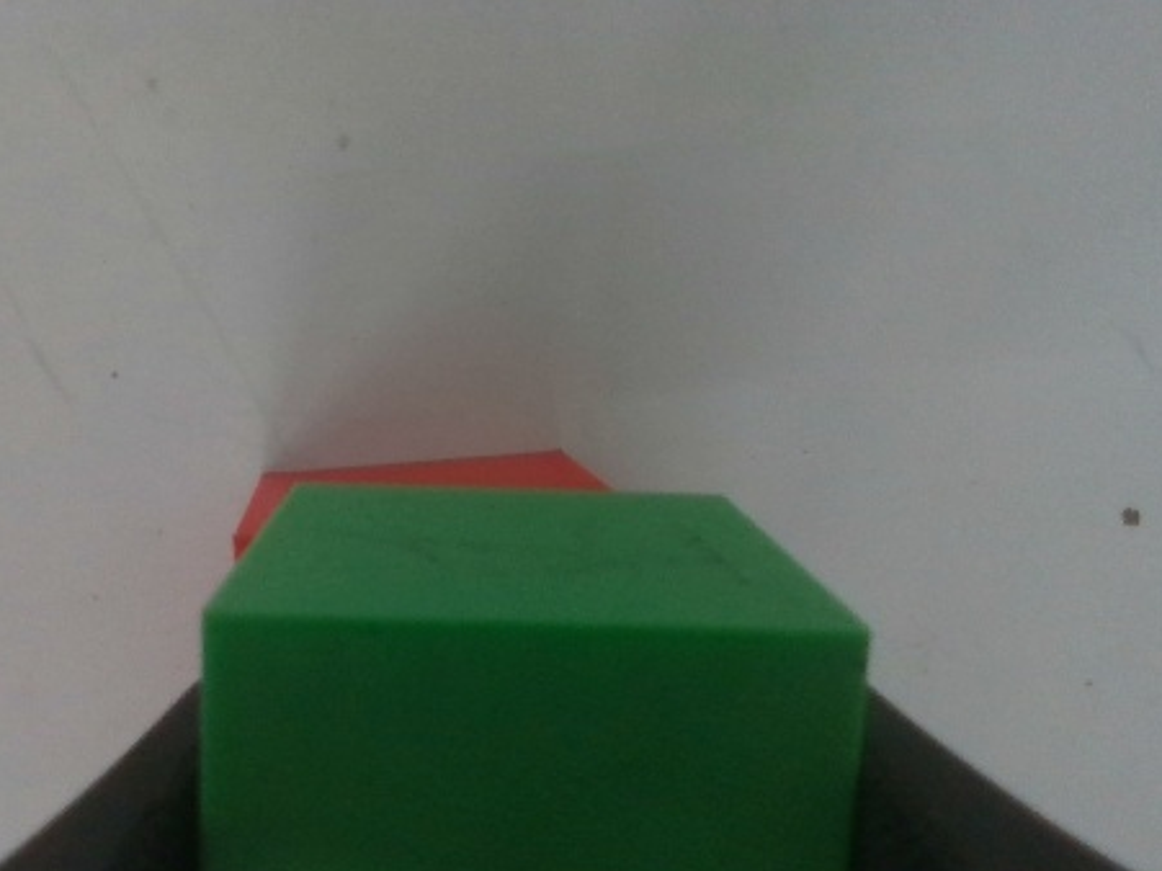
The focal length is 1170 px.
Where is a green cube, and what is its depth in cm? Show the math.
Pixel: (534, 689)
Edges: (204, 702), (866, 702)
Apparent span = 866 - 204 = 662 px
Physical span ≈ 5.6 cm
Distance from the camera = focal length × physical span / apparent span = 1170 × 5.6 / 662 = 9.9 cm
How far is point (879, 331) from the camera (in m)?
0.197
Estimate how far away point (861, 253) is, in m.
0.195
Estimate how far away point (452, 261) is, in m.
0.187
